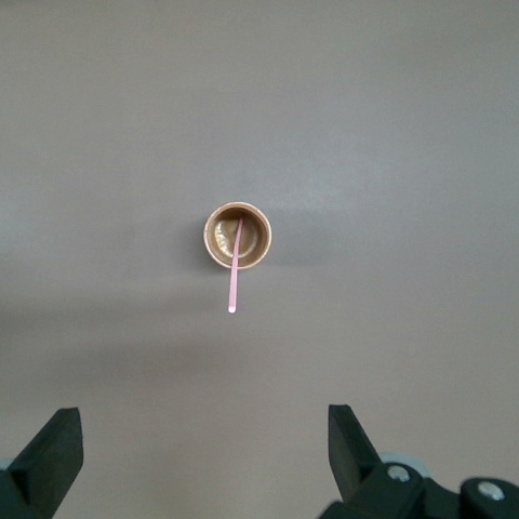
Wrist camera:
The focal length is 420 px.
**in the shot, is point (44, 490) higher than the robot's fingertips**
No.

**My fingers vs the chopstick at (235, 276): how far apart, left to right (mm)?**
16 millimetres to the right.

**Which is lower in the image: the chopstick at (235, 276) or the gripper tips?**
The gripper tips.

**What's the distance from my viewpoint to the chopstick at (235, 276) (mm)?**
Approximately 471 millimetres.

